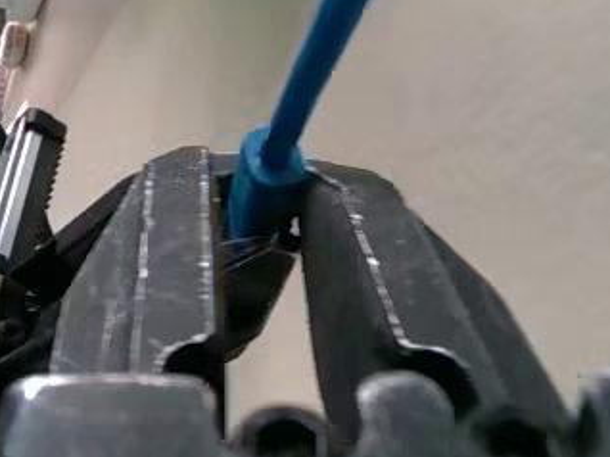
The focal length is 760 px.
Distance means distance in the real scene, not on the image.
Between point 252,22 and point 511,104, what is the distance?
0.14m

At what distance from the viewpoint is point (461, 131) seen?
0.18 meters

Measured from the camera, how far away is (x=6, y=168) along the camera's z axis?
0.619ft

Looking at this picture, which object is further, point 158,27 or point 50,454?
point 158,27

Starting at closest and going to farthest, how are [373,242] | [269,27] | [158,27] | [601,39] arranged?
[373,242] < [601,39] < [269,27] < [158,27]

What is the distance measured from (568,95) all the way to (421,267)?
91 mm

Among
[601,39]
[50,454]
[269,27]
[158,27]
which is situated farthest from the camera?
[158,27]

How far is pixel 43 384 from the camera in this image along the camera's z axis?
0.06m

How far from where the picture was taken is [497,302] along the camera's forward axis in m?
0.07

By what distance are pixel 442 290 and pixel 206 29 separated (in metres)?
0.27

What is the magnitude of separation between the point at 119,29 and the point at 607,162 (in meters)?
0.37

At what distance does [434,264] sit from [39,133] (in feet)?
0.48

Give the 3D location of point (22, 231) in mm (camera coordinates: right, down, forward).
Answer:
(-69, 1, 178)

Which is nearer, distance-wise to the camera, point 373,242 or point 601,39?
point 373,242

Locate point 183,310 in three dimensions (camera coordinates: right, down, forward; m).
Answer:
(-0.011, 0.007, 0.066)

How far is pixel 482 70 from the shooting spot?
17.4 centimetres

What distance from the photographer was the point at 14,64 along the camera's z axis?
0.75 metres

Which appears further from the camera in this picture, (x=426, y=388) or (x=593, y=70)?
(x=593, y=70)

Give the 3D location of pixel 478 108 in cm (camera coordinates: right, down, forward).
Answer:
(3.8, -2.7, 17.4)

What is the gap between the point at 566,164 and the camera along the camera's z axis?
0.15 meters

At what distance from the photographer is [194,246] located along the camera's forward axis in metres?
0.07

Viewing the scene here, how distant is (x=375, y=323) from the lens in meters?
0.07
